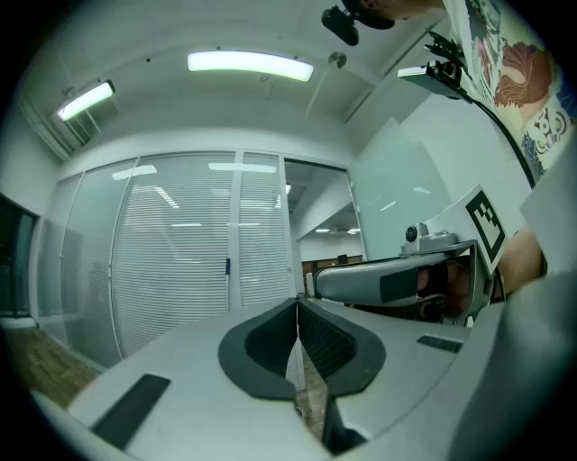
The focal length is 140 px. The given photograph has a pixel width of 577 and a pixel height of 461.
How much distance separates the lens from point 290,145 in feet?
5.066

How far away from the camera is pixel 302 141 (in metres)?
1.623

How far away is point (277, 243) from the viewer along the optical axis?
3.869 ft

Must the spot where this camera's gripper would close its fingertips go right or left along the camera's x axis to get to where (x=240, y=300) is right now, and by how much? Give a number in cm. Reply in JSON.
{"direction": "left", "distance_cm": 41.3}

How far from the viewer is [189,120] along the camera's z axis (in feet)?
4.074

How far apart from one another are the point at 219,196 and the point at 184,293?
0.866 metres

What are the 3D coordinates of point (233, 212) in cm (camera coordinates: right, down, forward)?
(-51.9, -15.0, 113.0)

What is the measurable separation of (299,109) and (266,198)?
6.328 ft

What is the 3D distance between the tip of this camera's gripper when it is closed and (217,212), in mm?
1197

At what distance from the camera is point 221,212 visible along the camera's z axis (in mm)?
1102

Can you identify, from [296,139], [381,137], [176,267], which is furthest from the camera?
[296,139]

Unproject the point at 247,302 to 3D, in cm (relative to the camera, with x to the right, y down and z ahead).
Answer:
(-35.3, 57.7, 96.8)

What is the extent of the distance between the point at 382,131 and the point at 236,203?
1639 millimetres

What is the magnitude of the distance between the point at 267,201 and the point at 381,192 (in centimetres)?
116.8

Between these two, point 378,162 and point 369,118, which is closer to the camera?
point 378,162

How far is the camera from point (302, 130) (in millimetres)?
1708

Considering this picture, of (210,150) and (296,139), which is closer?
(210,150)

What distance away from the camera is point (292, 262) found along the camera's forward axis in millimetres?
1172

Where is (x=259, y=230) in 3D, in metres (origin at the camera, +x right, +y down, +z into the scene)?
(-0.288, 0.000, 1.161)

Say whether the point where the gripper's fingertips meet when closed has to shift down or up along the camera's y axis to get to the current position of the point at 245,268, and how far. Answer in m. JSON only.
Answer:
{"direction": "down", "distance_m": 0.260}

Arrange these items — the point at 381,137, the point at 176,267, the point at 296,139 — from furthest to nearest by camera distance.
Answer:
the point at 296,139 > the point at 381,137 > the point at 176,267

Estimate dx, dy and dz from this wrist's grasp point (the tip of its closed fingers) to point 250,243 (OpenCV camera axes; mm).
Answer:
(-360, 60, 996)

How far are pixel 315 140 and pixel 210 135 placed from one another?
138.9 cm

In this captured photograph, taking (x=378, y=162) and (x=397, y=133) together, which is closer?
(x=397, y=133)

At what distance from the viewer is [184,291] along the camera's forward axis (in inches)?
32.97

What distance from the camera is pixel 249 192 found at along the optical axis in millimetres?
1230

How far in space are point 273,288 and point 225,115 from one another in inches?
86.89
